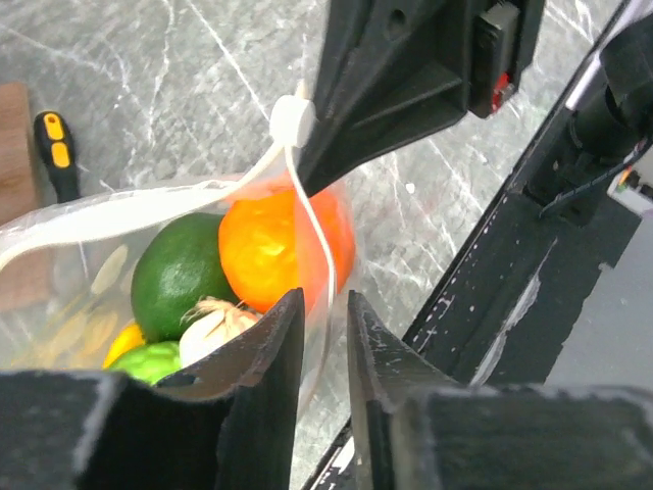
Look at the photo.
Which has the larger distance to the camera, the spot at (541,179) or the green fruit seen at (173,270)?
The spot at (541,179) sits farther back.
Compare the depth of the spot at (347,159) and the spot at (389,295). Which is farther?
It's the spot at (389,295).
More than 10cm between the camera and the spot at (210,283)?
Yes
